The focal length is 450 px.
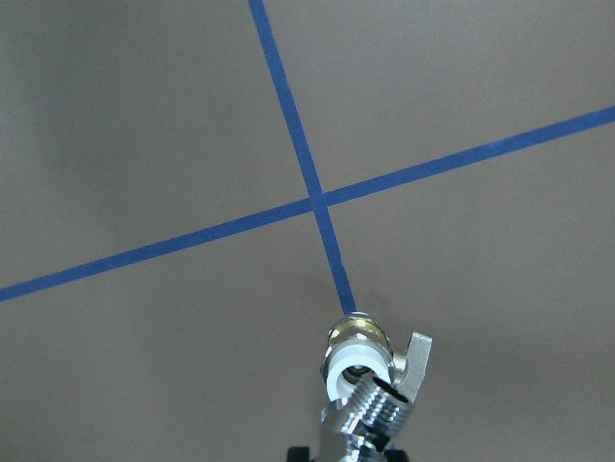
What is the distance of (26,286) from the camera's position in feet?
1.175

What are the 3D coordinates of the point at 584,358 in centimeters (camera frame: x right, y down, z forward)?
(19.1, 8.8, 30.9)

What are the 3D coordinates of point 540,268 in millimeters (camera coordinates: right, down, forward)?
(160, 26, 308)

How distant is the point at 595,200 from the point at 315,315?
0.207 meters

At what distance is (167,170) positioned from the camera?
1.104 ft

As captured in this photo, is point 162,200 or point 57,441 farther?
point 57,441

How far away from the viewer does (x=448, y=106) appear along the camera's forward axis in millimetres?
308

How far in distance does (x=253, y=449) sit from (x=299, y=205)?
0.190m

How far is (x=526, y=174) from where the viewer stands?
305mm

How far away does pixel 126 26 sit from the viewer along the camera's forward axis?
0.333 meters

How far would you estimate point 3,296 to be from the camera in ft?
1.186

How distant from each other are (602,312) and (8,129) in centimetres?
45.8

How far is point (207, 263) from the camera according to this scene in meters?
0.338

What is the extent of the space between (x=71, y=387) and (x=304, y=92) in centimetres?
29.5

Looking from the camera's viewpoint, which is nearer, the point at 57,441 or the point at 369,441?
the point at 369,441

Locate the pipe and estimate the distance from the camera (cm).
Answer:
[374,419], 13.3 cm

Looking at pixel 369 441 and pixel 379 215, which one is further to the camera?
pixel 379 215

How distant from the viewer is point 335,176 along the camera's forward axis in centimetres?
32.1
